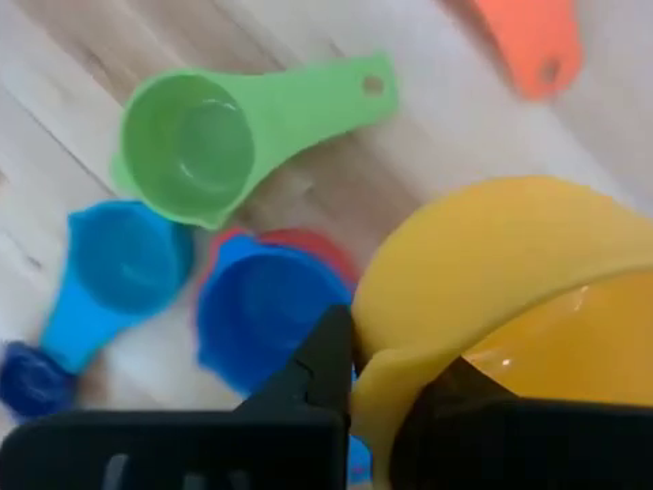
1. From the camera, how far is the green cup @ (187,142)? Don't use digits.
Twenty-five centimetres
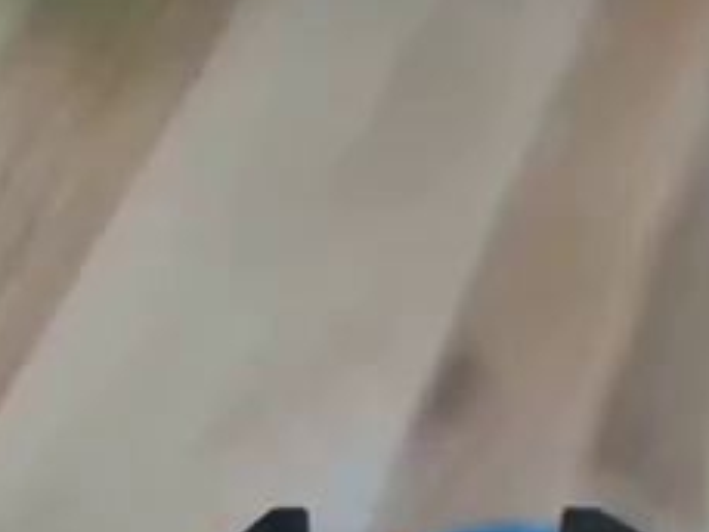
2. From the camera, how far is the spot at (190,431)? Don't use digits.
Twenty-three centimetres
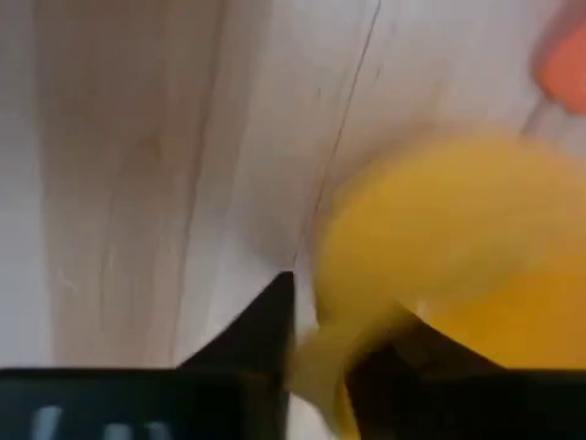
3. From the camera, how far is the spot at (580,164)? Don't use digits.
Eleven centimetres
